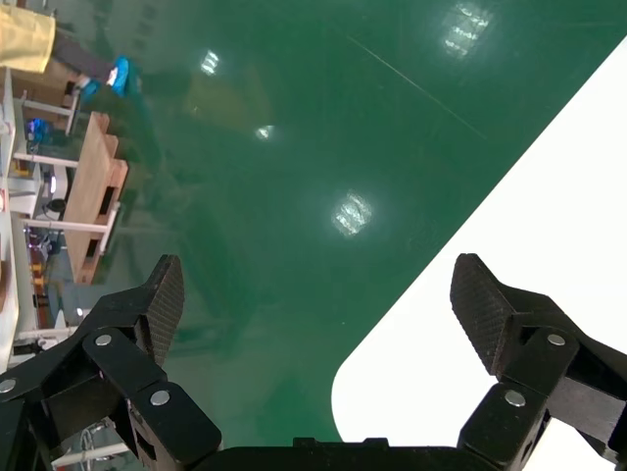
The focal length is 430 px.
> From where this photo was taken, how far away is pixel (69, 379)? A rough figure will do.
4 inches.
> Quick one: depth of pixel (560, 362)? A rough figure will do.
4 inches.
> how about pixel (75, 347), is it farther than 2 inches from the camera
Yes.
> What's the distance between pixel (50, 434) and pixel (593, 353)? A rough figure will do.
5 inches.
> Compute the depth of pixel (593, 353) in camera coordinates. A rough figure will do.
4 inches.
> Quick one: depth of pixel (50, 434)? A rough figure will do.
4 inches.
